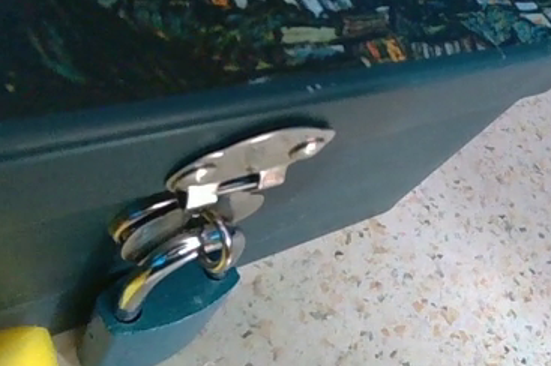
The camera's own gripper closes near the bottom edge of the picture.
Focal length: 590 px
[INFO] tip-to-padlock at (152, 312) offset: 26 mm left, then 7 mm up, then 3 mm forward
